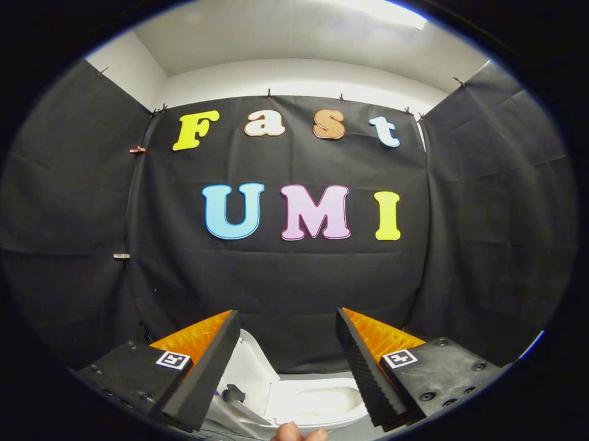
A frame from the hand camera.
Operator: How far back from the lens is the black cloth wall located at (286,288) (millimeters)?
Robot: around 949 mm
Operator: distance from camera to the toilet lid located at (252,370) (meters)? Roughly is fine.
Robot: around 0.49 m
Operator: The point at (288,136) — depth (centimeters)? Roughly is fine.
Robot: around 108 cm
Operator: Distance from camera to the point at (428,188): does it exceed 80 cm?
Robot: yes
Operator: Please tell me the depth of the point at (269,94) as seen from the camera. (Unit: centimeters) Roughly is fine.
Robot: around 111 cm
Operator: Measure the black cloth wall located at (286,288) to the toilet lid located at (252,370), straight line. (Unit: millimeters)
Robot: around 514 mm
